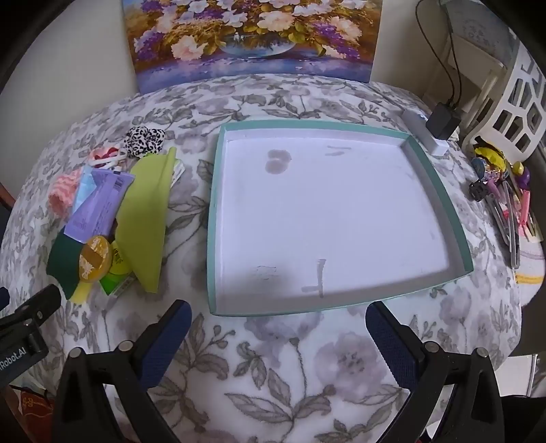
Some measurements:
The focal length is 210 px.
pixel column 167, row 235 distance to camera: 20.3 cm
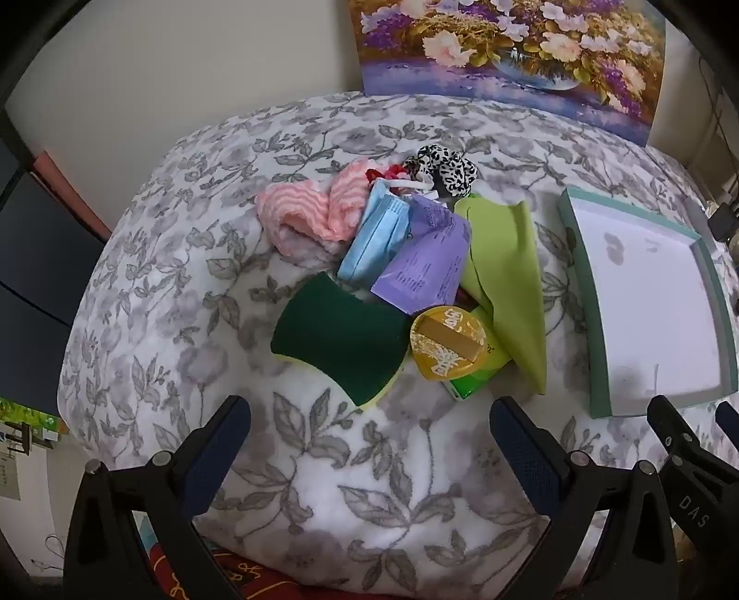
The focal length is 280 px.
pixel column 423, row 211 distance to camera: 19.8 cm
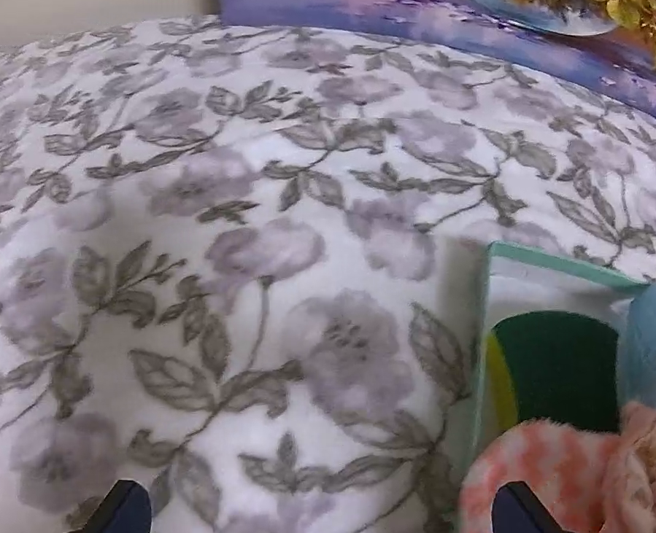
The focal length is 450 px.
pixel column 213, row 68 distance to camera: 37.7 cm
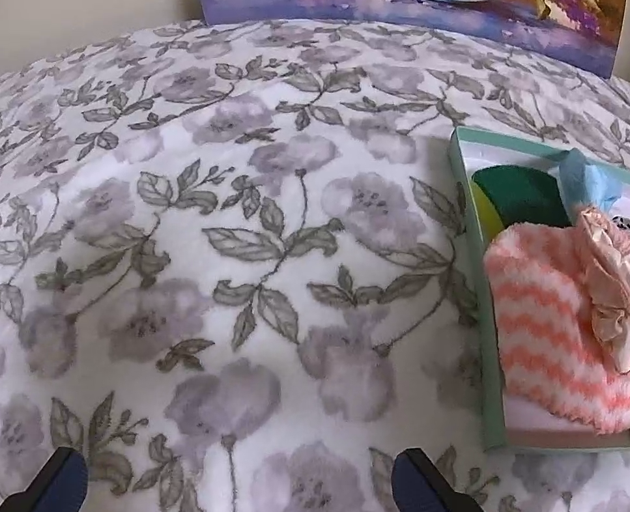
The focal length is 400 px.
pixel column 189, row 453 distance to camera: 18.7 cm
